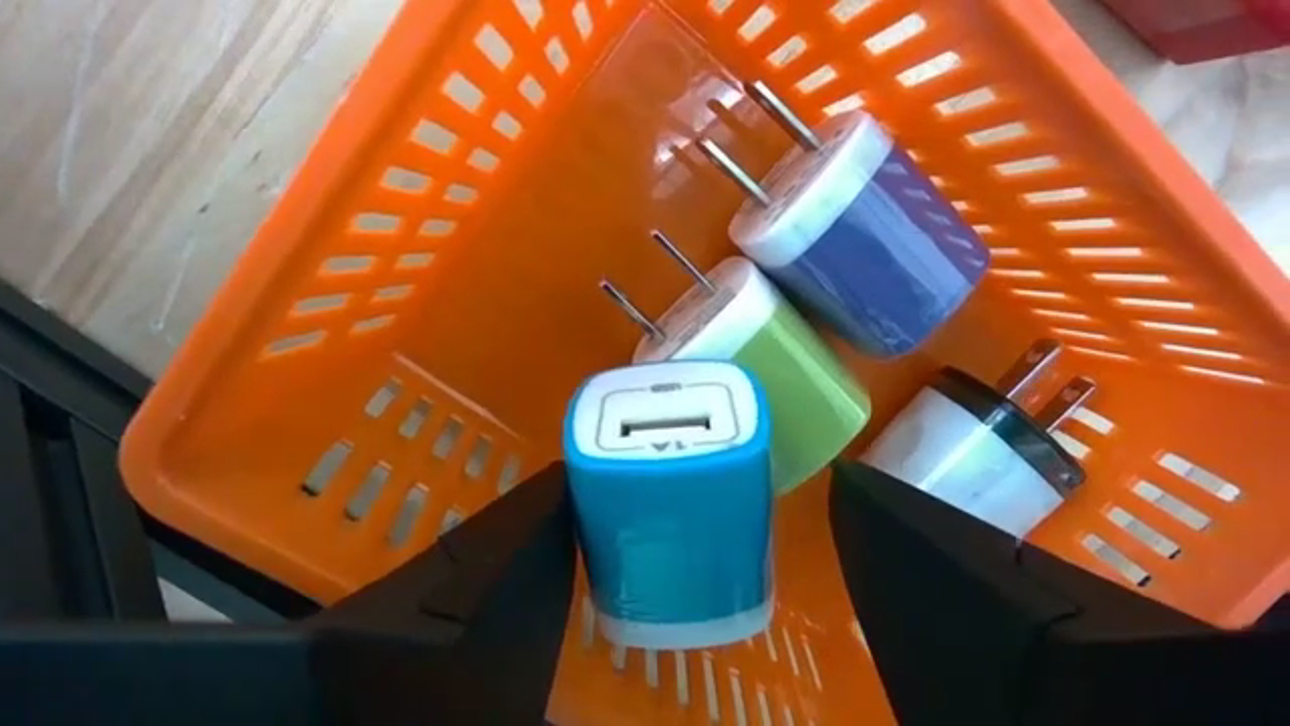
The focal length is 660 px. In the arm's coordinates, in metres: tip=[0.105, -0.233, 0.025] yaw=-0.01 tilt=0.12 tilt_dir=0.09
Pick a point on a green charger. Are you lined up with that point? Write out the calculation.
Green charger: at (777, 364)
Where the gripper would land: (711, 483)
Gap right in the picture ≈ 0.009 m
Gap up in the picture ≈ 0.021 m
Picture right, in the arm's axes = (cos(yaw), sin(yaw)) = (cos(-0.01), sin(-0.01)) = (1.000, -0.010)
Picture up, in the arm's axes = (-sin(yaw), cos(yaw)) = (0.010, 1.000)
Move = gap right × picture right + gap up × picture up = 0.009 × (1.000, -0.010) + 0.021 × (0.010, 1.000) = (0.009, 0.021) m
Target = tip + move = (0.105, -0.233) + (0.009, 0.021) = (0.114, -0.212) m
Distance to move = √(0.009² + 0.021²) = 0.023 m
Lined up (within 0.02 m)? 0.023 ≥ 0.02, so no
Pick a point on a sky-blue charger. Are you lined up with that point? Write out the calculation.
Sky-blue charger: at (670, 495)
Where the gripper would land: (711, 483)
Gap right in the picture ≈ -0.011 m
Gap up in the picture ≈ 0.013 m
Picture right, in the arm's axes = (cos(yaw), sin(yaw)) = (cos(-0.01), sin(-0.01)) = (1.000, -0.010)
Picture up, in the arm's axes = (-sin(yaw), cos(yaw)) = (0.010, 1.000)
Move = gap right × picture right + gap up × picture up = -0.011 × (1.000, -0.010) + 0.013 × (0.010, 1.000) = (-0.011, 0.013) m
Target = tip + move = (0.105, -0.233) + (-0.011, 0.013) = (0.094, -0.220) m
Distance to move = √((-0.011)² + 0.013²) = 0.017 m
Lined up (within 0.02 m)? 0.017 < 0.02, so yes
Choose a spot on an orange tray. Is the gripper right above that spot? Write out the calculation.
Orange tray: at (404, 263)
Where the gripper would land: (711, 483)
Gap right in the picture ≈ -0.049 m
Gap up in the picture ≈ 0.036 m
Picture right, in the arm's axes = (cos(yaw), sin(yaw)) = (cos(-0.01), sin(-0.01)) = (1.000, -0.010)
Picture up, in the arm's axes = (-sin(yaw), cos(yaw)) = (0.010, 1.000)
Move = gap right × picture right + gap up × picture up = -0.049 × (1.000, -0.010) + 0.036 × (0.010, 1.000) = (-0.049, 0.036) m
Target = tip + move = (0.105, -0.233) + (-0.049, 0.036) = (0.056, -0.197) m
Distance to move = √((-0.049)² + 0.036²) = 0.061 m
Lined up (within 0.02 m)? 0.061 ≥ 0.02, so no
